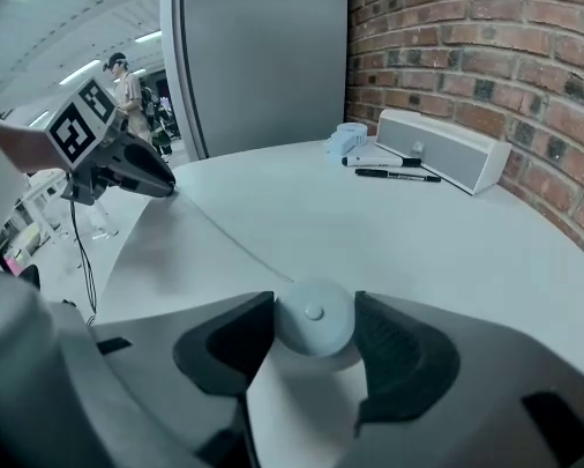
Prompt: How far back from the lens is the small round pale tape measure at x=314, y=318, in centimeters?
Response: Roughly 9.6 centimeters.

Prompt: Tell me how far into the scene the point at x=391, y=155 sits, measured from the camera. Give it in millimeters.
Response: Roughly 291 millimeters from the viewpoint.

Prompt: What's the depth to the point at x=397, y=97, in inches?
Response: 13.6 inches from the camera.

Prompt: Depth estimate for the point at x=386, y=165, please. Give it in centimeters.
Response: Looks like 25.4 centimeters.

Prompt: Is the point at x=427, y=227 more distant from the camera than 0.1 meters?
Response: Yes.

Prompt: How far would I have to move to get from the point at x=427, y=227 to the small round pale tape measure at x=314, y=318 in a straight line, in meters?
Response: Around 0.152 meters.

